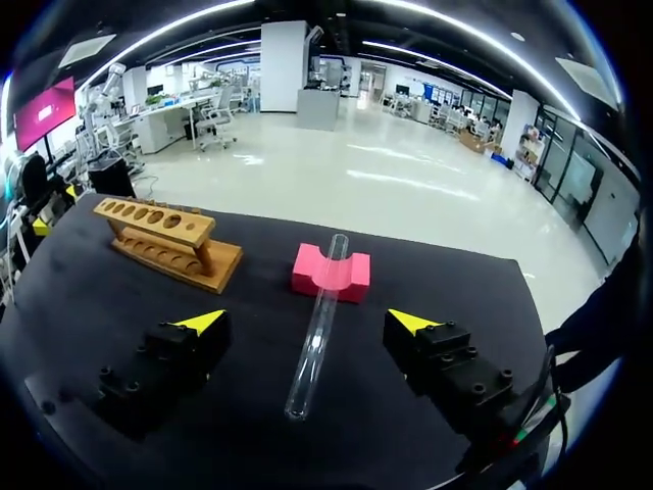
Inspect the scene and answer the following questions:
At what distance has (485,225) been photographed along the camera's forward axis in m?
1.84

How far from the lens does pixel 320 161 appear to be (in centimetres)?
246.1

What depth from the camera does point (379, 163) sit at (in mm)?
2585

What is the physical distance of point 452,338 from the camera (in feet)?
0.20

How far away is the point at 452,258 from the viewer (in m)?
0.29

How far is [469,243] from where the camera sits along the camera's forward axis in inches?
62.58

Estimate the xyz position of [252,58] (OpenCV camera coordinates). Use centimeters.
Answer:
(-157.6, -465.5, 400.0)

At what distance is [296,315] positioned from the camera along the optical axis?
215mm

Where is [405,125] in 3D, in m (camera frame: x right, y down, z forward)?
(2.316, -2.823, 4.527)

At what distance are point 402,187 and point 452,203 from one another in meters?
0.64

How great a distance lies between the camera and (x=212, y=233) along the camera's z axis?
29.8 cm

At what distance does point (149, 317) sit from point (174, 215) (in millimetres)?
126

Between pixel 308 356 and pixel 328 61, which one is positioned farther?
pixel 328 61

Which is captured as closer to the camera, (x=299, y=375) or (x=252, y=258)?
(x=299, y=375)

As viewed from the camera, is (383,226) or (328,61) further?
(328,61)

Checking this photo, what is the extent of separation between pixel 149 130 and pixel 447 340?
3986 millimetres

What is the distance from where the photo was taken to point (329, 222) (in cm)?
164.5

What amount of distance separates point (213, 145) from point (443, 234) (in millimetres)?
3189

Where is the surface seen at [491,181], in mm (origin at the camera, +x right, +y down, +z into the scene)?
(3362, -1065, 2935)

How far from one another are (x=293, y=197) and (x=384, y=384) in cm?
177.8

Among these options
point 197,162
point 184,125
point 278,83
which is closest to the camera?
point 197,162

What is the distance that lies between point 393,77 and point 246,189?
5748 mm

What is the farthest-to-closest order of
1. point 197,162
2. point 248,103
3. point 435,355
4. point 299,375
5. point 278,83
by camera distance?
point 248,103 > point 278,83 > point 197,162 > point 299,375 > point 435,355
